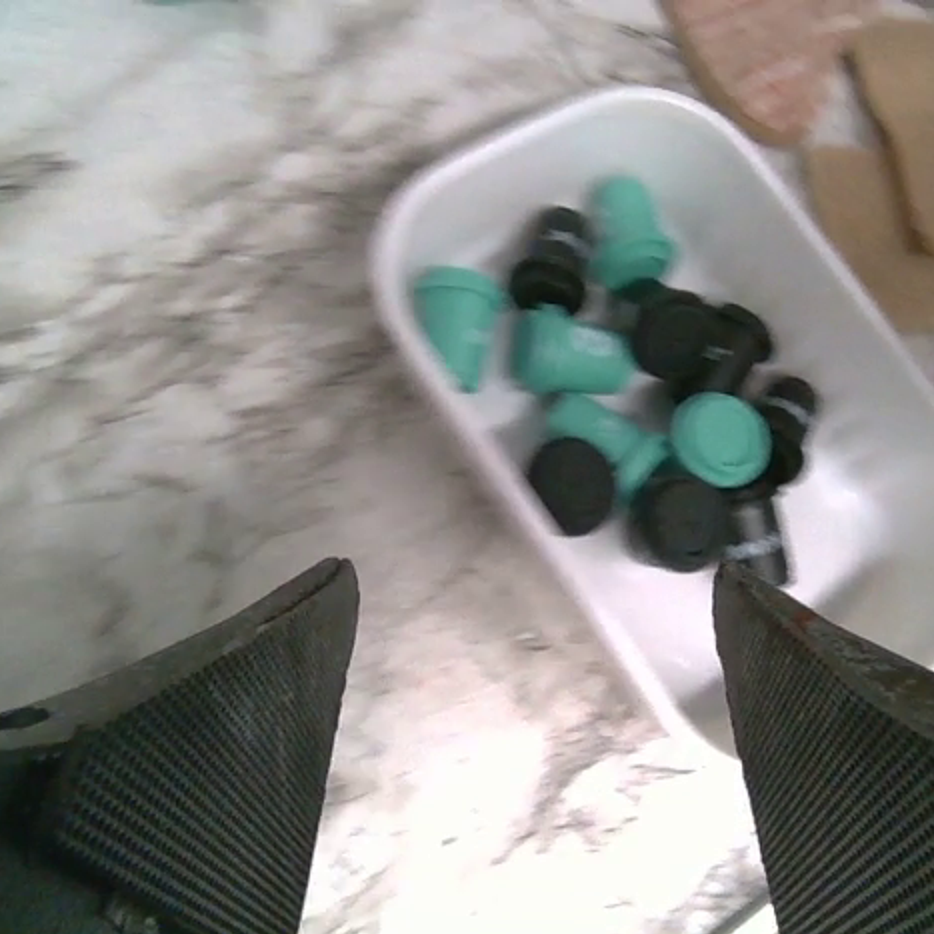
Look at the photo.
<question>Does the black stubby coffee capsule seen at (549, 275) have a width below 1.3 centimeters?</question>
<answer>No.</answer>
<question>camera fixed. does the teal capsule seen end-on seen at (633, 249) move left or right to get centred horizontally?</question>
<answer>left</answer>
